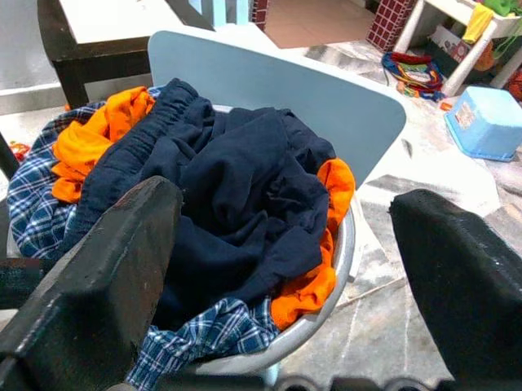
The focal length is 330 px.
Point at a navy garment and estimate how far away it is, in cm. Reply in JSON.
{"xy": [243, 166], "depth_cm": 28.7}
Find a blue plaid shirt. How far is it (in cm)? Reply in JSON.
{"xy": [227, 330], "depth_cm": 24.9}
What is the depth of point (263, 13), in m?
1.333
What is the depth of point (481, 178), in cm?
132.2
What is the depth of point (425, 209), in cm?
8.4
